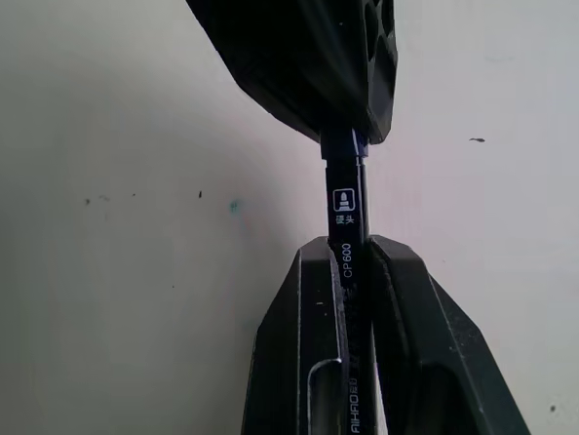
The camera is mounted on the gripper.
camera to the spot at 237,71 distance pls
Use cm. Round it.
8 centimeters

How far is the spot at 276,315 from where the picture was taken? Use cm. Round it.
7 centimeters

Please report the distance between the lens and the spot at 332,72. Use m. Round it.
0.07 meters

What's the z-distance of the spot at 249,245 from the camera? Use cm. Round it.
13 centimeters

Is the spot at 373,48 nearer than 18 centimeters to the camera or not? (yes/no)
Yes

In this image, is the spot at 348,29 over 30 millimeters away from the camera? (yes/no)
Yes

